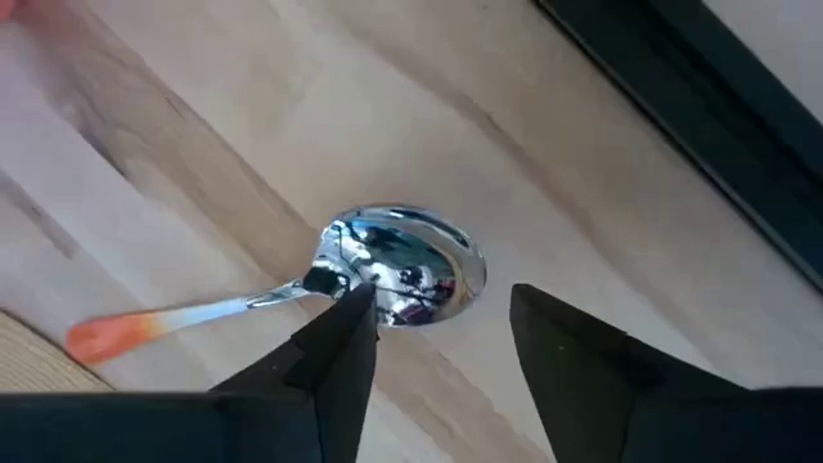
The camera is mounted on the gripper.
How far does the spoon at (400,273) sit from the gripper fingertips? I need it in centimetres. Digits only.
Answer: 2.3
